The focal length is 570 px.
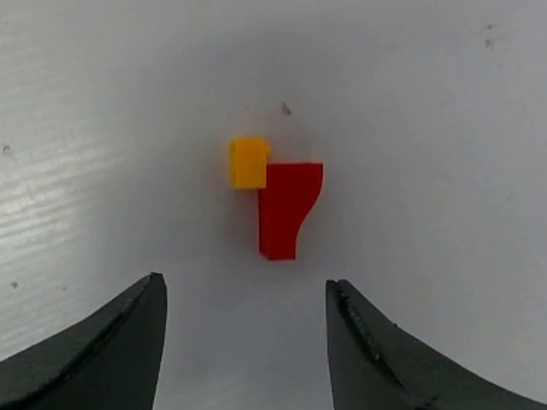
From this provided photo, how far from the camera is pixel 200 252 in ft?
0.644

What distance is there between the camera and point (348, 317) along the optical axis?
11.2 centimetres

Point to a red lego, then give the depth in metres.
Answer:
(290, 208), 0.188 metres

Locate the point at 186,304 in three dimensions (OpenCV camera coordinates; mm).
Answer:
(-30, 35, 197)

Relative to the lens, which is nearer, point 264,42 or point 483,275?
point 264,42

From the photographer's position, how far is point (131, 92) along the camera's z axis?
0.614ft

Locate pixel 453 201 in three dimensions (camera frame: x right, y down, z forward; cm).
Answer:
(6.7, -0.1, 21.3)

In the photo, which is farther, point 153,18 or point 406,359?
point 153,18

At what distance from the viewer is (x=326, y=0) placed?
197 millimetres

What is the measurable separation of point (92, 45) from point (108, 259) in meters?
0.070

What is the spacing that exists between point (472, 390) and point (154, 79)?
146mm

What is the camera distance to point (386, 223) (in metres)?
0.209

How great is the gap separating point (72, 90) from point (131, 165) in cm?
3.0

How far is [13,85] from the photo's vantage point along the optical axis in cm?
17.9

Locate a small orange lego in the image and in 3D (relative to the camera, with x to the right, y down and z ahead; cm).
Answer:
[248,163], at (-0.8, -1.3, 18.3)

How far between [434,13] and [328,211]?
8.0 centimetres

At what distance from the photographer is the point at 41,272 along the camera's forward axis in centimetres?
18.6

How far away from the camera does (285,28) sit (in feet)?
0.641

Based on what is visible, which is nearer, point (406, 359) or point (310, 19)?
point (406, 359)
